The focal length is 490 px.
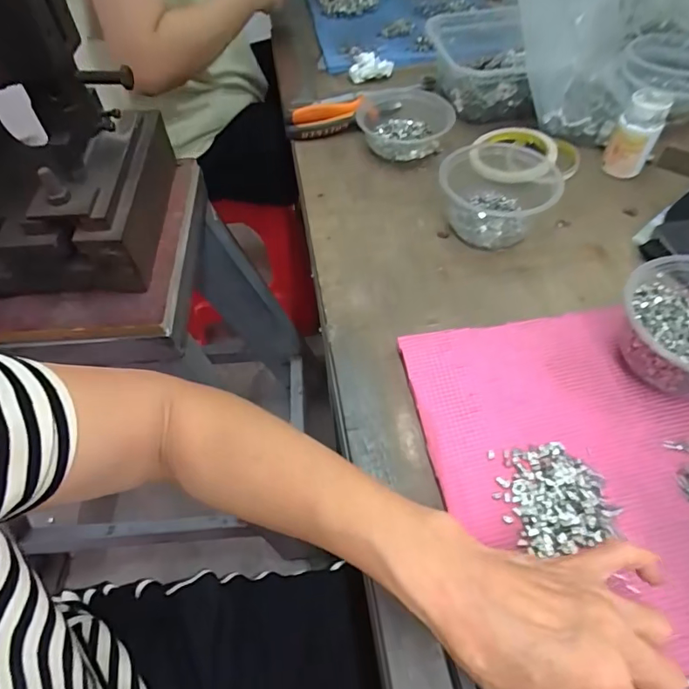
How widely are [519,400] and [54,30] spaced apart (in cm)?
50.7

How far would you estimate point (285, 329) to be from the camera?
1.008 metres

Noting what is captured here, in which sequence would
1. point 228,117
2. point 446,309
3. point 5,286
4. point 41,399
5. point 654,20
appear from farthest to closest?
point 228,117, point 654,20, point 5,286, point 446,309, point 41,399

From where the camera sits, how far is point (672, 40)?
2.016 feet

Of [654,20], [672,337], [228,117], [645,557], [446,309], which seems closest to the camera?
[645,557]

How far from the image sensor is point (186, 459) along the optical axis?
0.979 ft

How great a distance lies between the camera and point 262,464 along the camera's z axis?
289mm

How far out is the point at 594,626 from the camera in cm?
23.1

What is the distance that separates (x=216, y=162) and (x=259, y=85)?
21.4 cm

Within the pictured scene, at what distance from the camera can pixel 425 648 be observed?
29.9cm

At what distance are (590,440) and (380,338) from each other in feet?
0.601

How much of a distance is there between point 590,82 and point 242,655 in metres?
0.751

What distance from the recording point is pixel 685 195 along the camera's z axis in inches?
20.49

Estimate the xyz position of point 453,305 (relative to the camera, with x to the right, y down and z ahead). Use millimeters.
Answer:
(103, -37, 463)

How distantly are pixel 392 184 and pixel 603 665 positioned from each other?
1.560 ft

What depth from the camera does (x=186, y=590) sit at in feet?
1.641

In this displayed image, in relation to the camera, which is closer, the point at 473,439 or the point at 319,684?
the point at 473,439

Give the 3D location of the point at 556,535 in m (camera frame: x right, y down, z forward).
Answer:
(0.139, 0.125, 0.326)

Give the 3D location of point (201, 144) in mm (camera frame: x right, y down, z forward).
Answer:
(-246, -343, 827)

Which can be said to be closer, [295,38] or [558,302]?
[558,302]

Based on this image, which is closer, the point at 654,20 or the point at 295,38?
the point at 654,20

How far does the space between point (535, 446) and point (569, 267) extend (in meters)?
0.214

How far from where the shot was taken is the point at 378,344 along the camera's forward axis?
43.8 cm
